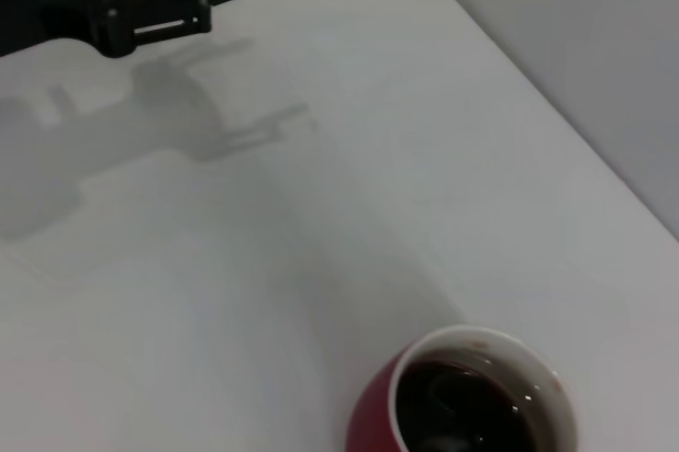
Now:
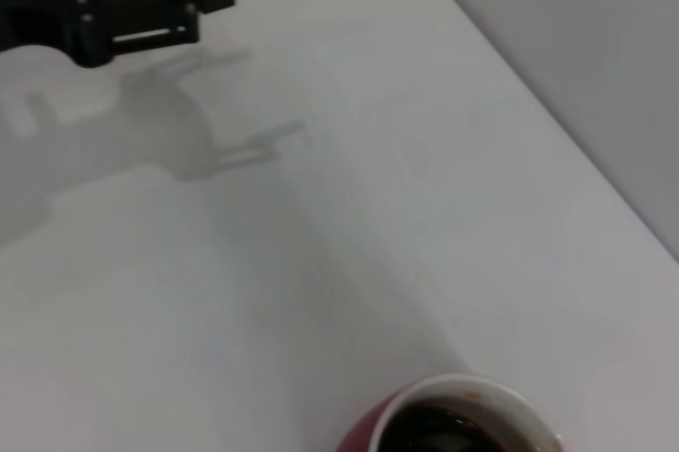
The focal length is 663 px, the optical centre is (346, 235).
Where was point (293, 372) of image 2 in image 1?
[309, 334]
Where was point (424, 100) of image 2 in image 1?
[420, 82]
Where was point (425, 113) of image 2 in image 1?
[421, 94]
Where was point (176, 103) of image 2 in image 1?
[187, 92]
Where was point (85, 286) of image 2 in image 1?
[113, 263]
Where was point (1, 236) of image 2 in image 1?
[33, 219]
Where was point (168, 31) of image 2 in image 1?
[183, 22]
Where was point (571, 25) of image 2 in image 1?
[556, 5]
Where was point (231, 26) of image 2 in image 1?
[234, 18]
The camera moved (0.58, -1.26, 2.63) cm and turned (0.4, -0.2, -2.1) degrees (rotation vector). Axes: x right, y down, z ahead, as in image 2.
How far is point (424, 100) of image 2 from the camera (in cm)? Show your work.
Same point in image 1: (420, 82)
Lens distortion: small
Corrected for the turn = (420, 82) rotated by (-0.4, 0.2, 2.1) degrees = (428, 90)
Parallax in y = 90 - 100 = -10 px
Pixels from centre = 90 - 235 = -145 px
Depth = (focal length * move down - pixels from centre * move ahead) / parallax = (663 * (-1.26) - (-145) * 2.63) / (-10) = (-835.38 - (-381.35)) / (-10) = -454.03 / (-10) = 45.4 cm
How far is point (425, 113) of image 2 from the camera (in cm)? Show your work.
Same point in image 1: (421, 94)
Lens distortion: small
Corrected for the turn = (421, 94) rotated by (-0.4, 0.2, 2.1) degrees = (428, 102)
Parallax in y = 102 - 113 = -11 px
Pixels from centre = 102 - 235 = -133 px
Depth = (focal length * move down - pixels from centre * move ahead) / parallax = (663 * (-1.26) - (-133) * 2.63) / (-11) = (-835.38 - (-349.79)) / (-11) = -485.59 / (-11) = 44.1 cm
